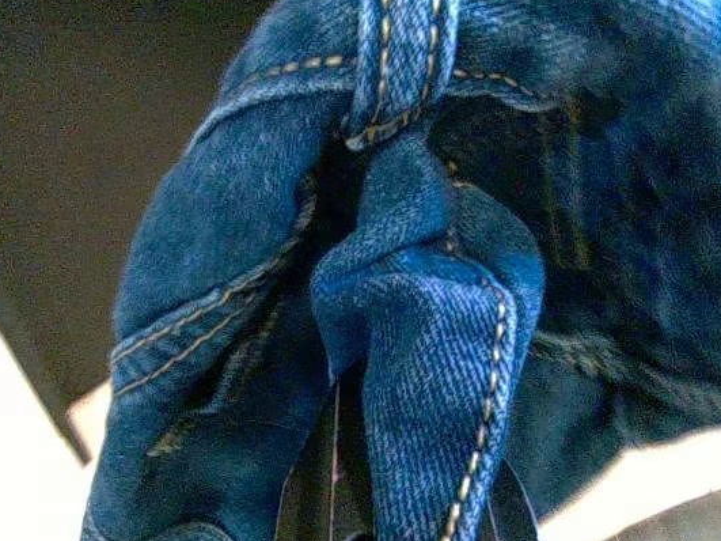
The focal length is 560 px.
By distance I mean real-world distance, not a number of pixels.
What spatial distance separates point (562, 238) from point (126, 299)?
0.07 meters

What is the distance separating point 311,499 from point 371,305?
0.081 feet

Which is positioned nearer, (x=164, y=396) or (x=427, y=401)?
(x=427, y=401)

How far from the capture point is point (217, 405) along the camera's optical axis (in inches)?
3.84

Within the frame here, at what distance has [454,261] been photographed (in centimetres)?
7.1

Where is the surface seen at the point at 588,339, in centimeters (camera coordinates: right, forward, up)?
(4.1, 10.0, -1.2)

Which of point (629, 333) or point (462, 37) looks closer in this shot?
point (462, 37)

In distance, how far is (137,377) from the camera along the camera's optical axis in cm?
8.7

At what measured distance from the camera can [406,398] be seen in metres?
0.06

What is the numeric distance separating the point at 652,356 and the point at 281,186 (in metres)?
0.07

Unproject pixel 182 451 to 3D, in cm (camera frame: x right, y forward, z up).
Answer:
(-3.2, 10.0, -3.3)

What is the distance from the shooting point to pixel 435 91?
2.68 inches

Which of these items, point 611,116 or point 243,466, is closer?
point 611,116

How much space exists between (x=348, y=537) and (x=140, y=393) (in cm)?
4.4

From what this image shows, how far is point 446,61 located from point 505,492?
0.168ft

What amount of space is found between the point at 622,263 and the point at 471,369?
38mm

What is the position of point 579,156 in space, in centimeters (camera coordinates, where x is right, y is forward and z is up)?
(3.4, 8.6, 1.7)

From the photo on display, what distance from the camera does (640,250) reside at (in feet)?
0.28

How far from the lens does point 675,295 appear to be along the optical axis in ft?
0.27

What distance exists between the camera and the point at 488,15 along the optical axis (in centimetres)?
6.4

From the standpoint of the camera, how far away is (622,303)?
9.1 cm
